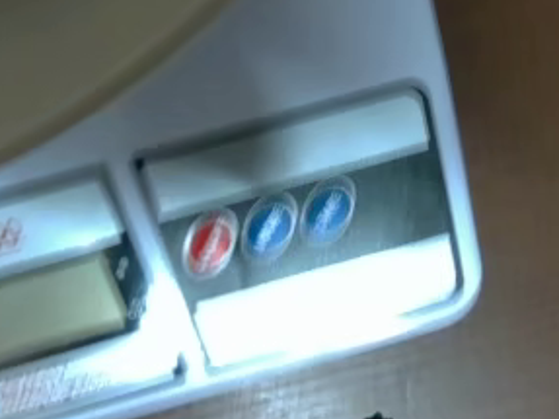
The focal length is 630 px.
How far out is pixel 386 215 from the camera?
15.0cm

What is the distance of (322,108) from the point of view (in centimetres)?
14.3

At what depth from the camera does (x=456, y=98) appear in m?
0.163

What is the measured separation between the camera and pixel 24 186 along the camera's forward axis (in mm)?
145

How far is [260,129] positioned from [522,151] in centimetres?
7.3

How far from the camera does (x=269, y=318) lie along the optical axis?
0.512 feet

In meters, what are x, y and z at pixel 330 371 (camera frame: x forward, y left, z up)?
(0.174, -0.014, -0.045)

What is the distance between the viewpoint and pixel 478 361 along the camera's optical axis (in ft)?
0.572

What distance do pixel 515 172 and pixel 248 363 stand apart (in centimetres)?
8.7

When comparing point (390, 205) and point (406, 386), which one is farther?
point (406, 386)

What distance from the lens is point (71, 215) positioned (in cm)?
14.7

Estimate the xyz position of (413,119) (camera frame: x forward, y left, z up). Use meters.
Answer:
(0.144, -0.031, 0.020)

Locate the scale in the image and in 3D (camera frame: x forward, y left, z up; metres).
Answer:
[14, 320], at (0.153, 0.061, -0.026)

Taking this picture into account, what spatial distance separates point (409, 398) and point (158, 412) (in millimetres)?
70

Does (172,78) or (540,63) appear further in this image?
(540,63)

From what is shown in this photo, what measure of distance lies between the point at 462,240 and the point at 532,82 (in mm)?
48

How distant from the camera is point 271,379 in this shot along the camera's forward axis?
0.174 m
